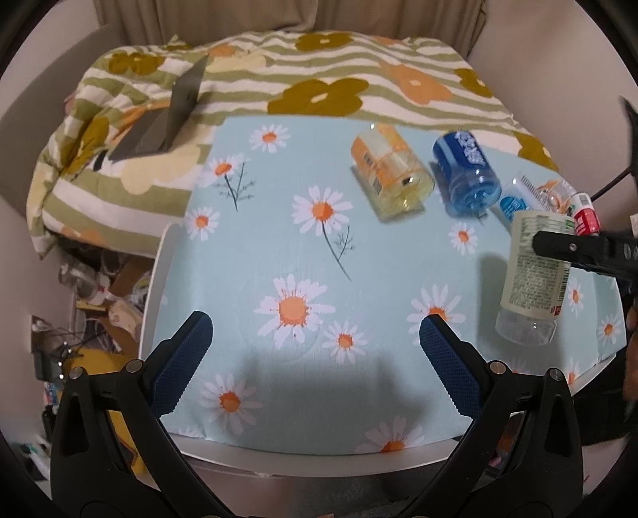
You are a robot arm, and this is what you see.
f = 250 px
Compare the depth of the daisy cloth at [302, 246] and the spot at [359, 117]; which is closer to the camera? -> It looks like the daisy cloth at [302, 246] is nearer.
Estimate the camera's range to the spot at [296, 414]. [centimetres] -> Somewhere near 16.5 centimetres.
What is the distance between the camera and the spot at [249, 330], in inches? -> The camera is 7.7 inches from the spot at [249, 330].
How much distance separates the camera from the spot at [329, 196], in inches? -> 10.1 inches.
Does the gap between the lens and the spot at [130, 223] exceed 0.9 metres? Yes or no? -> no
